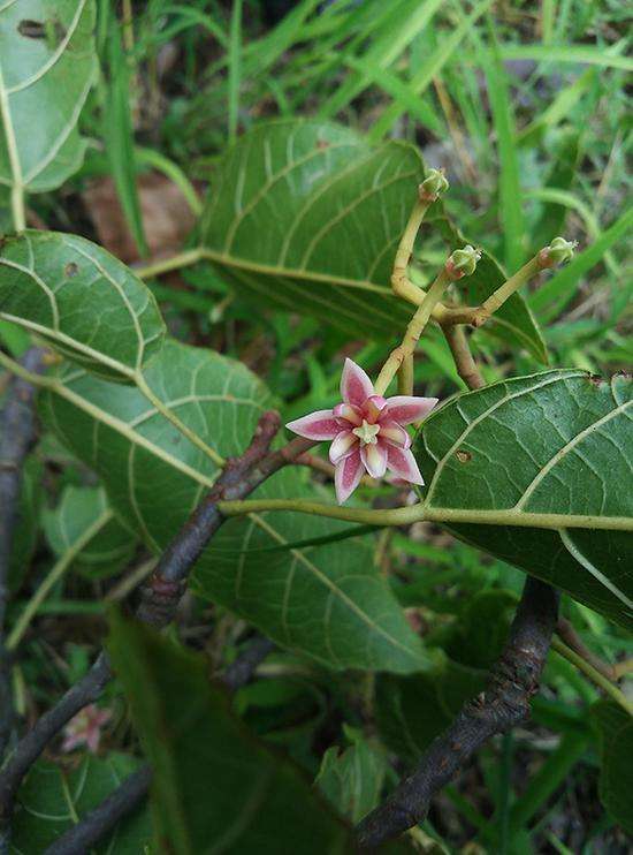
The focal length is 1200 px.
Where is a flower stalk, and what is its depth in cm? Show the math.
Location: (422, 318)
Opposite edges: (379, 394), (468, 246)
Apparent size = √((468 - 379)² + (394 - 246)²) = 173 px
Real size ≈ 3.0 cm
Distance = focal length · real size / apparent size = 1200 · 3.0 / 173 = 20.8 cm
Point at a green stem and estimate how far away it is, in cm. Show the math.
Location: (323, 511)
Opposite edges: (218, 504), (422, 515)
Apparent size = √((422 - 218)² + (515 - 504)²) = 204 px
Real size ≈ 3.6 cm
Distance = focal length · real size / apparent size = 1200 · 3.6 / 204 = 21.2 cm
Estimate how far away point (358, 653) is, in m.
0.279
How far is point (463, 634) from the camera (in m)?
0.292
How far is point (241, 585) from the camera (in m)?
0.273
